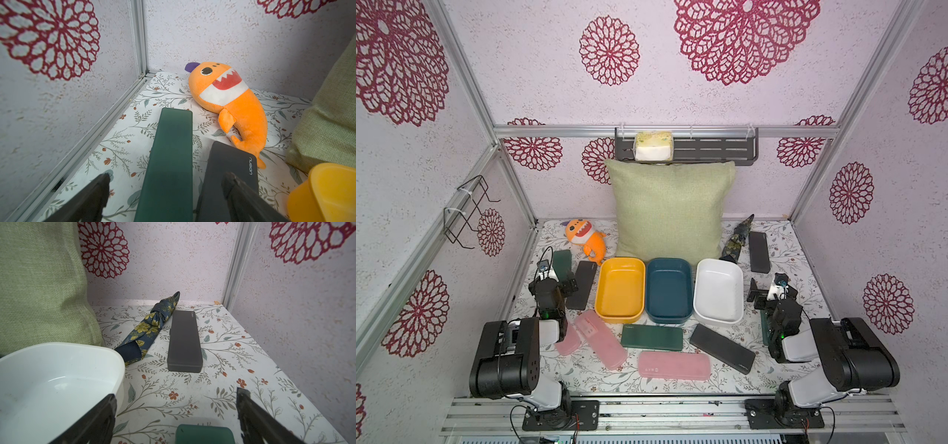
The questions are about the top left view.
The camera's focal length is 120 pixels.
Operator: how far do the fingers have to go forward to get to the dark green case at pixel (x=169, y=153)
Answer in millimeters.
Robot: Around 85 millimeters
